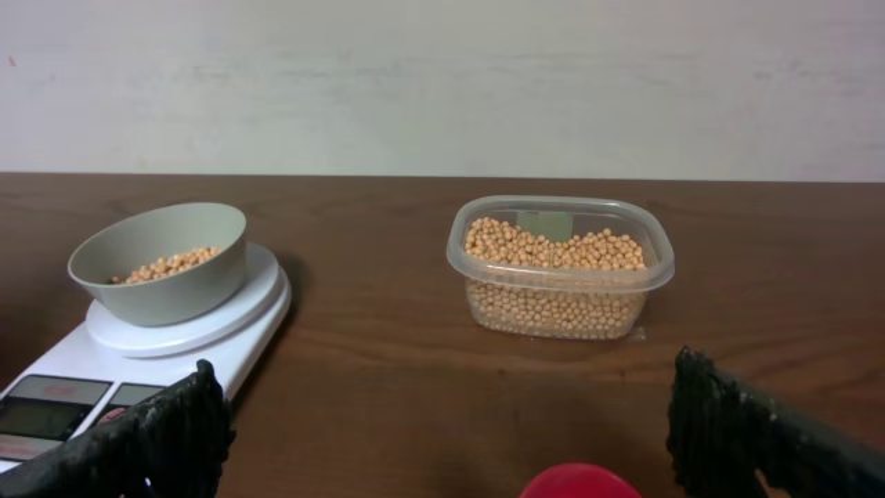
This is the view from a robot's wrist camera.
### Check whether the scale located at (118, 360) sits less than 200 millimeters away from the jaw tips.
No.

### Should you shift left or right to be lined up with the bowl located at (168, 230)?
Easy: left.

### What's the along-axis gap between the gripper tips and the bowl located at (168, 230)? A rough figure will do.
Looks like 0.27 meters.

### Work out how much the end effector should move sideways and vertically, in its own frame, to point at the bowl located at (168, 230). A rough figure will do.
Shift 0.23 meters left and 0.07 meters down.

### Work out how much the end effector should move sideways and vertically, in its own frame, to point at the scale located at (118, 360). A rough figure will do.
Move 0.23 meters left and 0.13 meters down.

